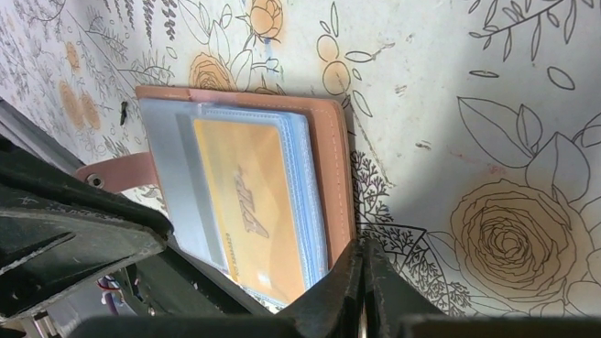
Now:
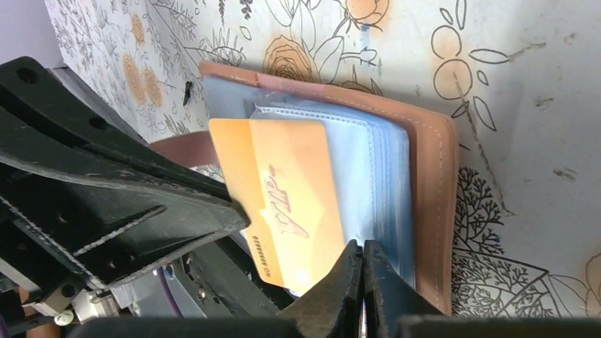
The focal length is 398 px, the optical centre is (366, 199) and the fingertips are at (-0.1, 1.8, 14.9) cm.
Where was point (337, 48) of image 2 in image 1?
[247, 59]
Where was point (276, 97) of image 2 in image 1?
[199, 106]
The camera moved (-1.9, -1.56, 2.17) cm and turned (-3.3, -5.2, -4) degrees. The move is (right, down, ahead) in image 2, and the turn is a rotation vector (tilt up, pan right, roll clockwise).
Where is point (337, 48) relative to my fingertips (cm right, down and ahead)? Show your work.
Same point in image 1: (247, 59)
Lens distortion: small
With the camera's turn undone = (247, 59) rotated by (3.3, 5.2, 4) degrees = (294, 29)
Disparity in x = 294 − 337 = -43 px
Pixels from centre = 294 − 366 = -72 px
Depth = (focal length × move right − pixels from centre × move ahead) ÷ disparity = (398 × (-1.9) − (-72) × 2.17) ÷ (-43) = (-756.2 − (-156.24)) ÷ (-43) = -599.96 ÷ (-43) = 14.0 cm
Right of the camera = (x − centre x) × depth ÷ focal length = (337 − 366) × 14.0 ÷ 398 = -1.0 cm
Down from the camera = (y − centre y) × depth ÷ focal length = (48 − 199) × 14.0 ÷ 398 = -5.3 cm
From the fingertips = (right, down, depth) − fingertips = (-1.0, -5.3, 14.0) − (-0.1, 1.8, 14.9) = (-0.9, -7.1, -0.9) cm
Would closing now pinch that exact spot? no
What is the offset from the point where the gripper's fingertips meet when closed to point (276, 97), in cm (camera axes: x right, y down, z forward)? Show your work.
Same point in image 1: (199, 106)
Lens distortion: small
With the camera's turn undone = (199, 106) rotated by (3.3, 5.2, 4) degrees = (245, 75)
Disparity in x = 245 − 276 = -31 px
Pixels from centre = 245 − 366 = -121 px
Depth = (focal length × move right − pixels from centre × move ahead) ÷ disparity = (398 × (-1.9) − (-121) × 2.17) ÷ (-31) = (-756.2 − (-262.57)) ÷ (-31) = -493.63 ÷ (-31) = 15.9 cm
Right of the camera = (x − centre x) × depth ÷ focal length = (276 − 366) × 15.9 ÷ 398 = -3.6 cm
Down from the camera = (y − centre y) × depth ÷ focal length = (97 − 199) × 15.9 ÷ 398 = -4.1 cm
From the fingertips = (right, down, depth) − fingertips = (-3.6, -4.1, 15.9) − (-0.1, 1.8, 14.9) = (-3.5, -5.9, 1.0) cm
Would closing now pinch that exact spot? no
